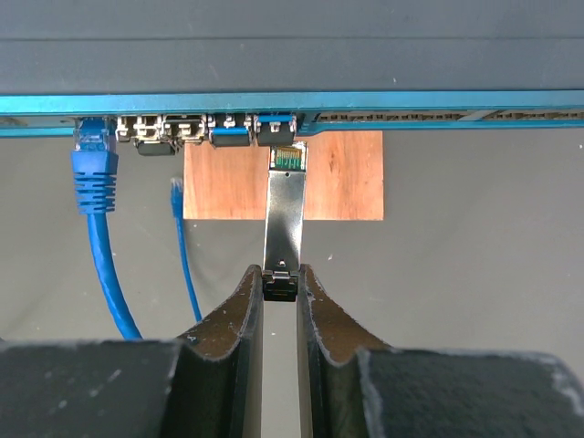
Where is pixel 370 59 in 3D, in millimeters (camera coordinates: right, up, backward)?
(23, 48, -105)

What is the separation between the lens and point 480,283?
0.419 meters

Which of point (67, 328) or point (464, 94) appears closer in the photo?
point (464, 94)

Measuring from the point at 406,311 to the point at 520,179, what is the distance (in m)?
0.213

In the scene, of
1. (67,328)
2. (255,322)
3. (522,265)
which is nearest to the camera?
(255,322)

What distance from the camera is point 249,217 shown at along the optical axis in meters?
0.392

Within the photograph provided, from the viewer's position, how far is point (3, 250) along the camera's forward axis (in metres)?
0.379

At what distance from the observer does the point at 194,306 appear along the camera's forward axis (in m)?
0.389

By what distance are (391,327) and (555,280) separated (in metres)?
0.210

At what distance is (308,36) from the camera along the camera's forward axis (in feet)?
0.343

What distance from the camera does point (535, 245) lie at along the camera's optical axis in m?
0.426

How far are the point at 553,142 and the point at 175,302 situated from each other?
48.7 cm

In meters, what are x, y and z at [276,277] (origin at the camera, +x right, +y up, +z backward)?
(-0.006, -0.021, -0.134)

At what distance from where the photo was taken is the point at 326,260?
40.6cm

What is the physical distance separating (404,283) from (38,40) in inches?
15.39

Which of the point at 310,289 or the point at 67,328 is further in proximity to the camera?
the point at 67,328

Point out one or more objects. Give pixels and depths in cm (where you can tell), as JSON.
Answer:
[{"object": "plug", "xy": [285, 214], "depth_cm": 13.0}, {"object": "blue cable", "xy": [93, 169]}, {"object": "port", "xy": [278, 135], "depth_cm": 11.5}]

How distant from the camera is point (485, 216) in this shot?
1.387 feet
